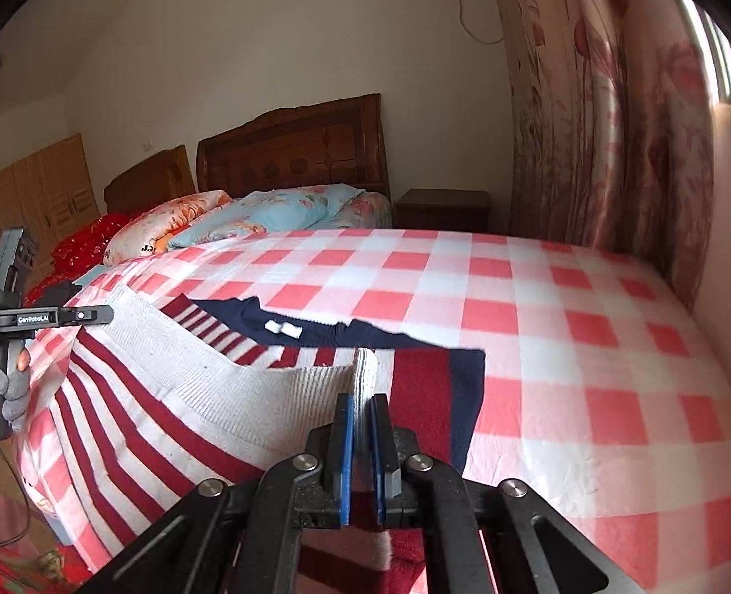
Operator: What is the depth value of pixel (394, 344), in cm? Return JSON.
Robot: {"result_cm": 26.0}
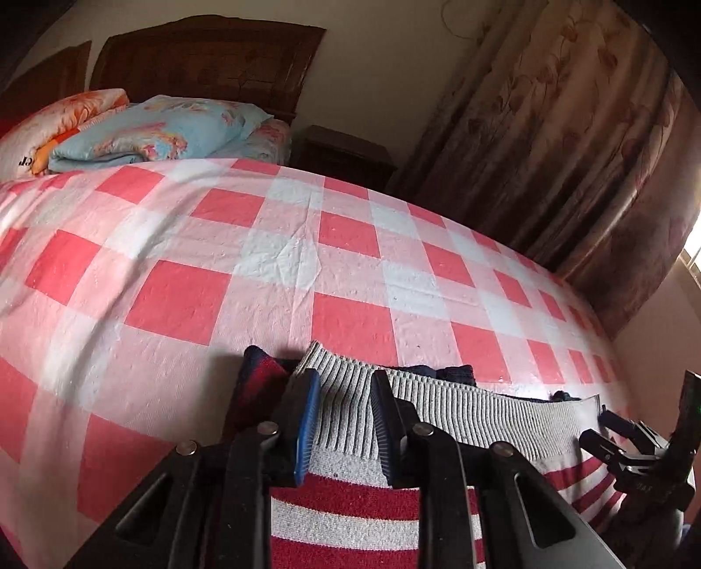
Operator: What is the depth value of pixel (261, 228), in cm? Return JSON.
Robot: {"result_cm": 20.6}
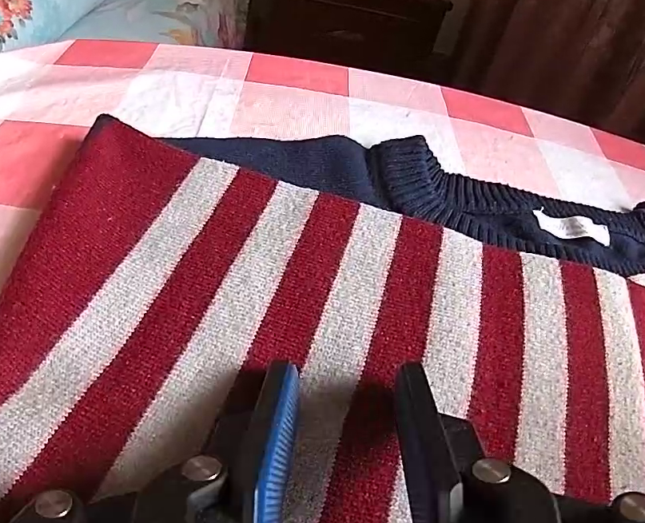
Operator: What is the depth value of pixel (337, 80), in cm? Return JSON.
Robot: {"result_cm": 26.4}
